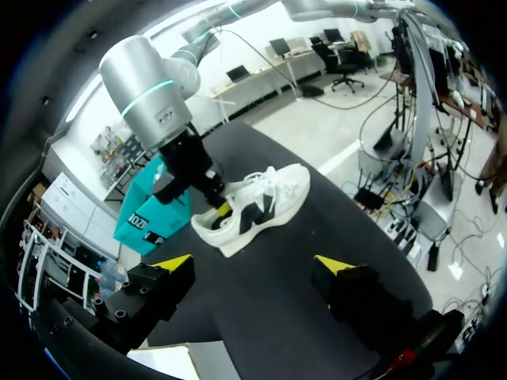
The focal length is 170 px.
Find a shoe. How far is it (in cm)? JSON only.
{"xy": [264, 201], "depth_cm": 34.2}
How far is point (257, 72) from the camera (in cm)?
222.0
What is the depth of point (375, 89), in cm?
188.0
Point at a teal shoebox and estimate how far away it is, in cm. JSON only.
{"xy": [146, 222], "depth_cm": 45.6}
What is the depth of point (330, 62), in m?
1.967
